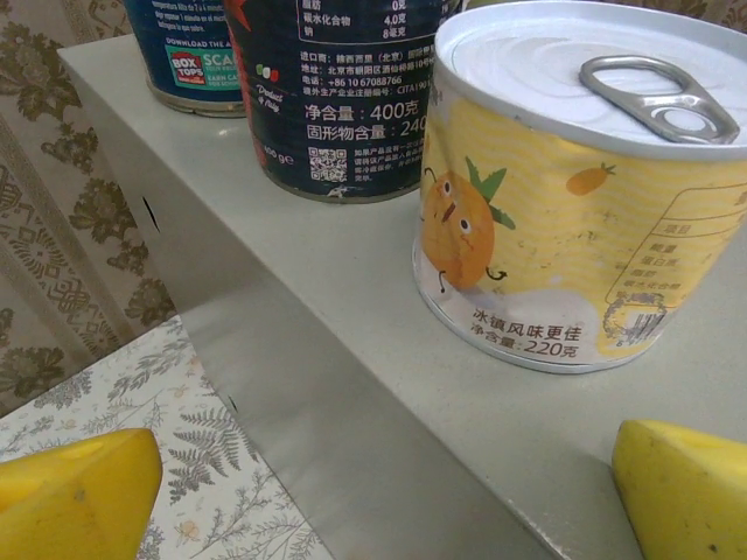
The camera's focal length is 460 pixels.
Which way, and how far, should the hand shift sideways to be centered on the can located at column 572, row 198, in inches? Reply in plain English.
About 1.3 inches right, I think.

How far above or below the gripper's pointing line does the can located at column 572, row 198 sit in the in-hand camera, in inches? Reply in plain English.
Estimate: 2.0 inches up.

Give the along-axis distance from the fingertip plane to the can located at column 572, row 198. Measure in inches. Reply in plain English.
Roughly 0.4 inches.

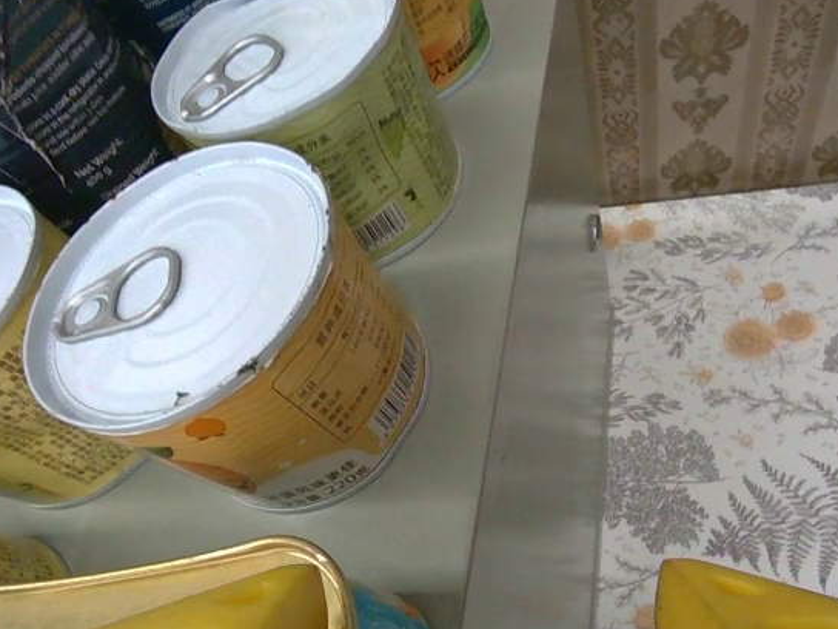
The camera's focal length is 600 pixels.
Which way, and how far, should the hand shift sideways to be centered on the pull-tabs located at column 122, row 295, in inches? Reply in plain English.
About 3.2 inches left, I think.

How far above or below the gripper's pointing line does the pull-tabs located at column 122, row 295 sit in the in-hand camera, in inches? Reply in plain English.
Estimate: 1.1 inches up.

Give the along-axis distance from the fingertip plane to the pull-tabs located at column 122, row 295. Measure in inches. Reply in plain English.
Roughly 2.3 inches.

